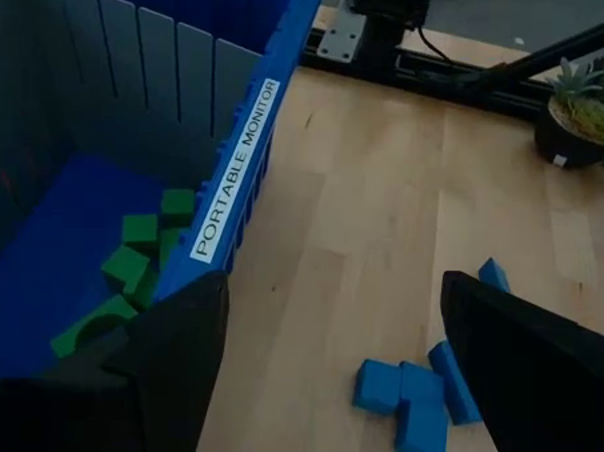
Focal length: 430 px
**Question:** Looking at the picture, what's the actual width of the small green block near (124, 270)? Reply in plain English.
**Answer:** Roughly 37 millimeters.

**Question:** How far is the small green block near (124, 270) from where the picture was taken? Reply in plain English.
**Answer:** About 360 millimeters from the camera.

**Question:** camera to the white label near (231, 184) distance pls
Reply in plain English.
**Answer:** It's about 212 millimeters away.

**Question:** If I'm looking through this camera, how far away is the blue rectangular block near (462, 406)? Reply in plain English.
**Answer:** 330 millimeters or so.

